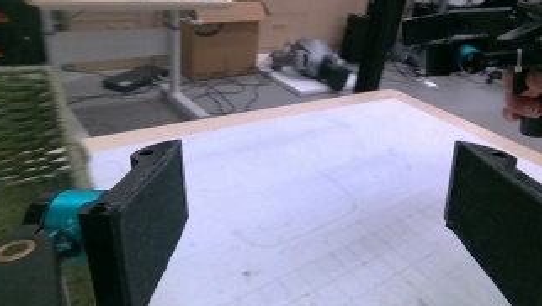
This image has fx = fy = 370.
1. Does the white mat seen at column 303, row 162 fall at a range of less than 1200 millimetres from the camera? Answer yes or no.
yes
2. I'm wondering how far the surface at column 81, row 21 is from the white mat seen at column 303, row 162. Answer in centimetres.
237.4
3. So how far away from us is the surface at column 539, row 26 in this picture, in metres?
0.228
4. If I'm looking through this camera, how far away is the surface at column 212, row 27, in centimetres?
242.5
